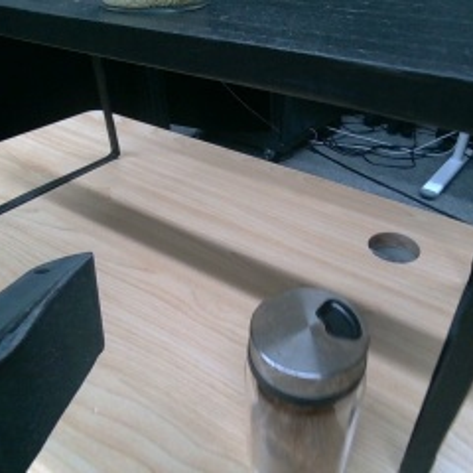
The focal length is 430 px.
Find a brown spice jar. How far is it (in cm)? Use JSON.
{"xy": [306, 379], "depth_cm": 18.8}
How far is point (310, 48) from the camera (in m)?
0.17
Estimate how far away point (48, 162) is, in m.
0.58
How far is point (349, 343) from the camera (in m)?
0.20
